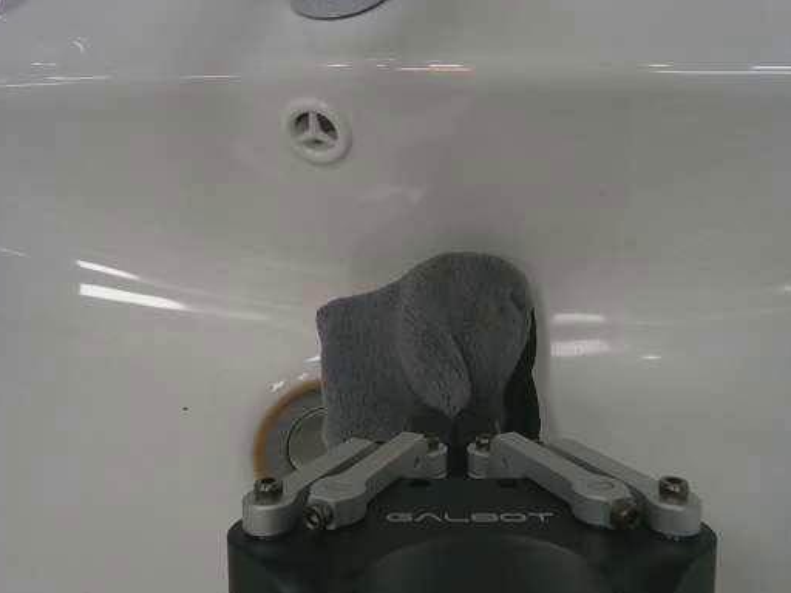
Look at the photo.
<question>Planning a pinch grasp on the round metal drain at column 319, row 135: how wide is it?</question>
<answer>28 mm</answer>
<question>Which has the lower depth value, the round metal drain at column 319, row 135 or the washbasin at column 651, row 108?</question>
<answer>the washbasin</answer>
